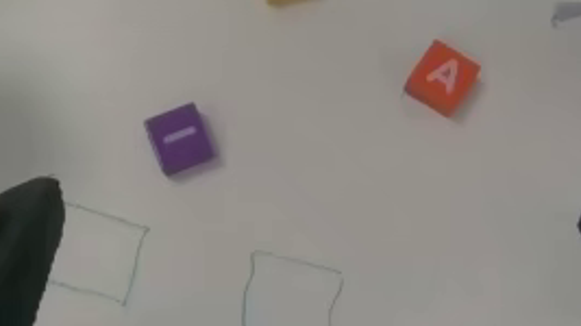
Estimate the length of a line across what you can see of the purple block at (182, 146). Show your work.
True span: about 3.3 cm
Edges: (169, 111), (191, 167)
Span in pixels = sqrt((191 - 169)^2 + (167 - 111)^2) = 60 px
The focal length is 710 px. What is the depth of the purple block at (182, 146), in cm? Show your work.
Distance from the camera = focal length * true span / span in pixels = 710 * 3.3 / 60 = 39.0 cm
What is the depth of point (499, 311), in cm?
37.8
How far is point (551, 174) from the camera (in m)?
0.390
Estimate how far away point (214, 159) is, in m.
0.394
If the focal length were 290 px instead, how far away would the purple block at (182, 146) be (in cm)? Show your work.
Distance from the camera = focal length * true span / span in pixels = 290 * 3.3 / 60 = 15.9 cm
